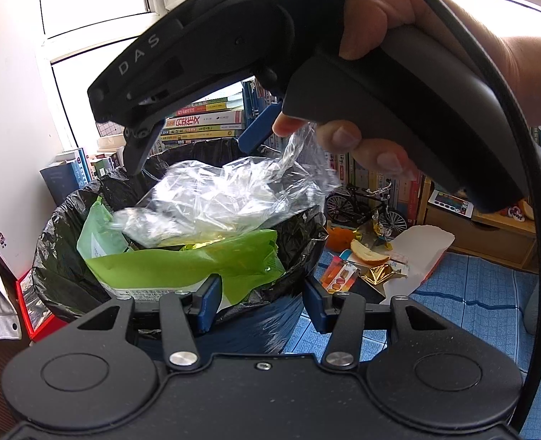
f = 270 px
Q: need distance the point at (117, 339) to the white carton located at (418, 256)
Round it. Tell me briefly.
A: That's roughly 45 cm.
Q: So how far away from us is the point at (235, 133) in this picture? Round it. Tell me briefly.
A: 52 cm or so.
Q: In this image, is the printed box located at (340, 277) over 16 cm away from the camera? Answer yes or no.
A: Yes
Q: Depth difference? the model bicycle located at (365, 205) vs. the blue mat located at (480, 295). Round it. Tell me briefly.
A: Estimated 16 cm.
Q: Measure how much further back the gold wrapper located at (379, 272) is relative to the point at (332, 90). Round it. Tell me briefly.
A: Close to 27 cm.
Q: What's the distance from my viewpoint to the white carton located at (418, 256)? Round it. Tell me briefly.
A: It's 40 cm away.
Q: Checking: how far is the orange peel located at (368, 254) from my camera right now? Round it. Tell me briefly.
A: Approximately 40 cm.
